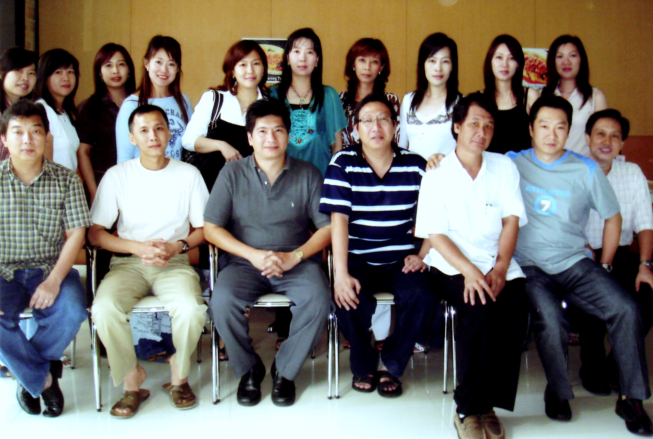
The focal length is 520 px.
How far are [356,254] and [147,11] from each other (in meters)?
4.17

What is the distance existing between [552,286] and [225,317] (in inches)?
57.6

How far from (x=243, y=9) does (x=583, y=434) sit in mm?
4903

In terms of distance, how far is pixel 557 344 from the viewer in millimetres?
2170

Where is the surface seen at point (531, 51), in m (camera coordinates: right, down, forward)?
(2.24, -1.83, 5.67)

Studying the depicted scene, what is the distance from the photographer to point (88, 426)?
2113mm

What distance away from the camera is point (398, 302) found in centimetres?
231

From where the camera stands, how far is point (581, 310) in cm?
231

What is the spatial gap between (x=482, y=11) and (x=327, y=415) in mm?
4885

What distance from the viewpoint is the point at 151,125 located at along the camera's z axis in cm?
244

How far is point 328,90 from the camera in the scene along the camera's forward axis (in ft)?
9.71

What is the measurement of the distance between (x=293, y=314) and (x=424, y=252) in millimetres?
700

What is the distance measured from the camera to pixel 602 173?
2.39 m

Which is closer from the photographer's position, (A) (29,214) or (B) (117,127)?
(A) (29,214)

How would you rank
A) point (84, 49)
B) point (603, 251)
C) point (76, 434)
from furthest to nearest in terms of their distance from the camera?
point (84, 49) → point (603, 251) → point (76, 434)

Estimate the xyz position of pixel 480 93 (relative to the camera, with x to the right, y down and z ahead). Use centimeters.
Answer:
(71, -58, 238)

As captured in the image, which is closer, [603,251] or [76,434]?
[76,434]

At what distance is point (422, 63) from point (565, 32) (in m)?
3.70

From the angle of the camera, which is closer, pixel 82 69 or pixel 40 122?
pixel 40 122

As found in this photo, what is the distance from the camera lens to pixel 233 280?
91.0 inches

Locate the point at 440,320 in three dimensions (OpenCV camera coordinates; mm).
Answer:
(607, 539, 2775)

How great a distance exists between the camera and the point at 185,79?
18.0ft

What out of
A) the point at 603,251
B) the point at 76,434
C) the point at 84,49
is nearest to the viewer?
the point at 76,434
